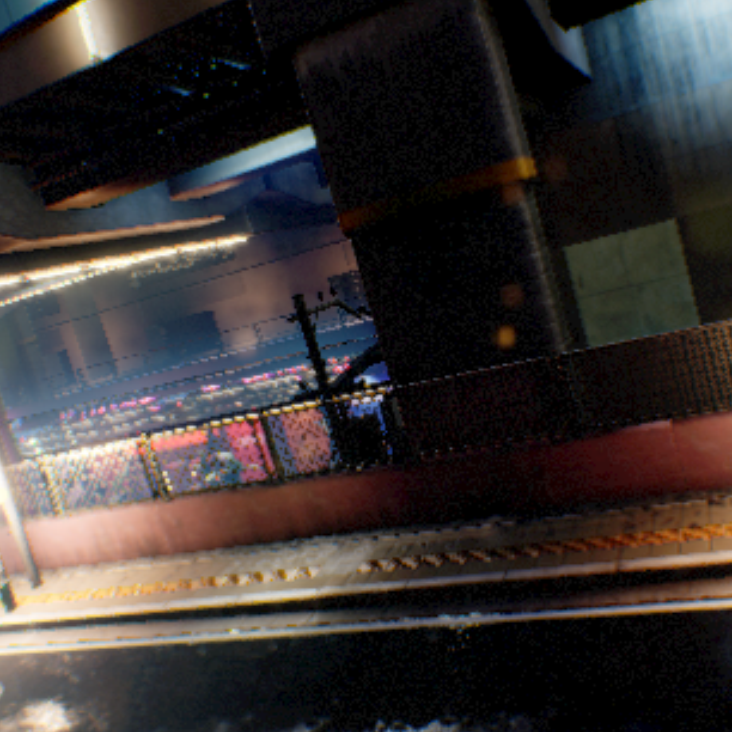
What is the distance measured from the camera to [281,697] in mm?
8872

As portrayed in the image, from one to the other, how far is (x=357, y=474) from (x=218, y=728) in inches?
180

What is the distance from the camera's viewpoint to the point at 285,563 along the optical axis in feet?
40.3

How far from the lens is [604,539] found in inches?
384

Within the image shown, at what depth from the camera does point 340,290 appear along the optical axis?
62.3 metres

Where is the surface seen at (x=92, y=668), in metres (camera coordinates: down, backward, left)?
(4.25, -11.13, 3.85)

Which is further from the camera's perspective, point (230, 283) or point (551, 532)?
point (230, 283)

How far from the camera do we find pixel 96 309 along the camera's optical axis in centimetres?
7415

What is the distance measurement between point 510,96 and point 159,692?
1013 cm

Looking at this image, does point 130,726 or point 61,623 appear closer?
point 130,726

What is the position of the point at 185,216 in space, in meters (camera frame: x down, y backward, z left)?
(-5.13, -26.14, 6.10)

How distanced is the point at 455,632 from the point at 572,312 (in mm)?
13995

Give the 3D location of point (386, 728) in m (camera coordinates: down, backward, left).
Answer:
(3.57, -7.71, -0.22)

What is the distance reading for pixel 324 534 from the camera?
12856 mm

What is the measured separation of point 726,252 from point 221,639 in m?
15.8

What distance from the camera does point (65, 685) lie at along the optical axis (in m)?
10.9

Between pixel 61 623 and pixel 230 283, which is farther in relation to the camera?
pixel 230 283

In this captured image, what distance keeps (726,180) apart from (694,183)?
2.42 ft

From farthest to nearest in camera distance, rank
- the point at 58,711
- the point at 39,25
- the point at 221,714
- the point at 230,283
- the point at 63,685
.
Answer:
the point at 230,283, the point at 63,685, the point at 58,711, the point at 221,714, the point at 39,25

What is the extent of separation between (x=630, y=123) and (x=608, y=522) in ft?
43.1

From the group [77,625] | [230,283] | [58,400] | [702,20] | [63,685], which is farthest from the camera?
[230,283]

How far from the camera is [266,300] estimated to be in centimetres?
6317

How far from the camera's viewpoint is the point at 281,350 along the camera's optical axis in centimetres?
3950
